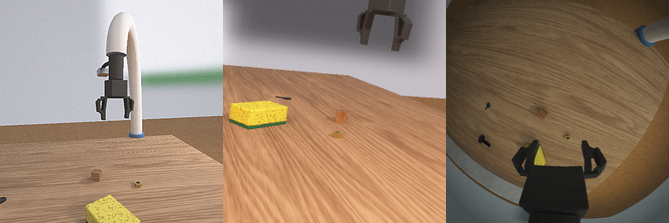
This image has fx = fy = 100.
(1) What's the range from the camera to the nut seen at x=568, y=138? Use a full sentence.
Solution: Measured from the camera, the nut seen at x=568, y=138 is 37.4 centimetres away.
(2) What's the range from the camera to the spot at pixel x=494, y=79? Use a full sentence.
Solution: Measured from the camera, the spot at pixel x=494, y=79 is 33.7 centimetres away.
(3) What's the range from the camera to the key seen at x=488, y=105? Use a full sentence.
Solution: Measured from the camera, the key seen at x=488, y=105 is 37.4 centimetres away.
